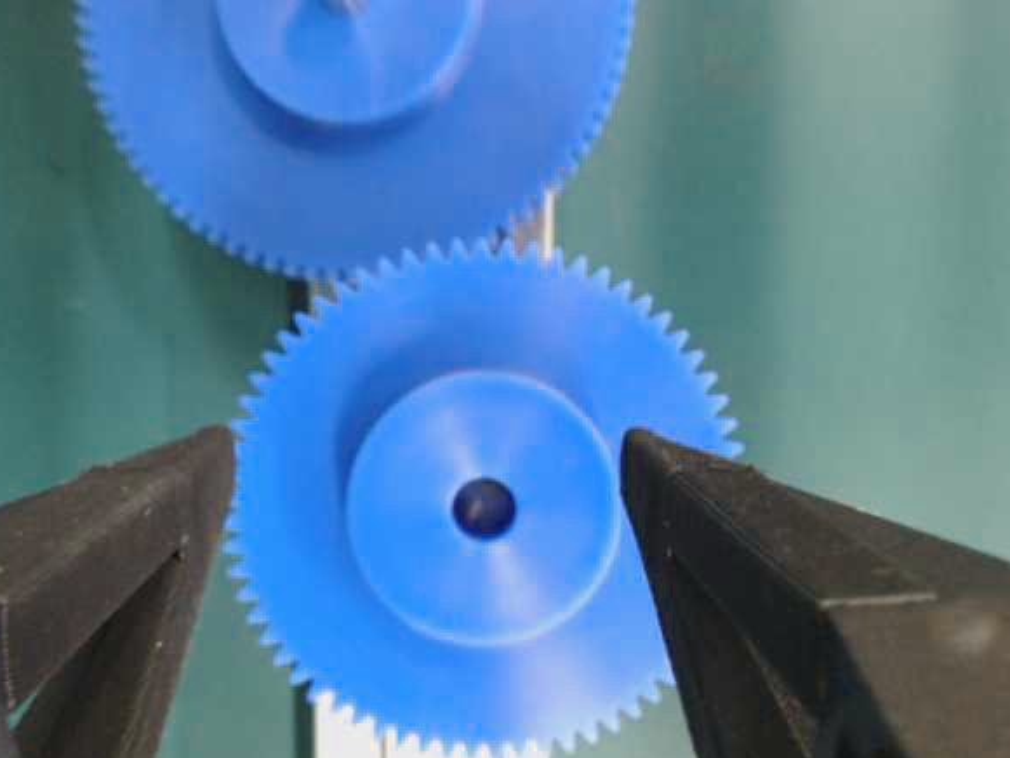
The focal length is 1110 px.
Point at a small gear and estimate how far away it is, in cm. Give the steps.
Location: (484, 503)
Edge pixels: (400, 733), (540, 258)
Apparent size = √((540 - 400)² + (733 - 258)²) = 495 px
Real size ≈ 9.7 cm
Depth = focal length · real size / apparent size = 1110 · 9.7 / 495 = 21.8 cm
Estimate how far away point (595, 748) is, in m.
0.28
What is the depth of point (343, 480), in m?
0.22
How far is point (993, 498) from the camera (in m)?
0.28
